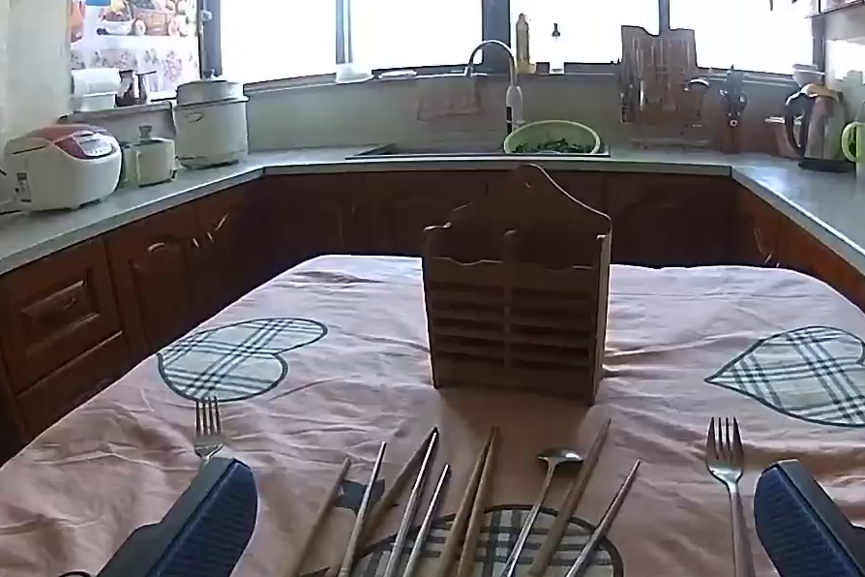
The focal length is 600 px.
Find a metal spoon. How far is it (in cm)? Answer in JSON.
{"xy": [557, 461], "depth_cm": 37.6}
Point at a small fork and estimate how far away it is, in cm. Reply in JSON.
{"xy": [724, 452], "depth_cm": 38.0}
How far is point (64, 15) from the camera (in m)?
1.377
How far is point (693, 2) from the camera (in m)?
2.024
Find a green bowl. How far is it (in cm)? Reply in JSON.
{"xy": [536, 137], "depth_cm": 183.5}
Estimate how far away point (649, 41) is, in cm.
180.8
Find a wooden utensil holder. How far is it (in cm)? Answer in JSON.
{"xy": [515, 273], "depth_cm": 44.5}
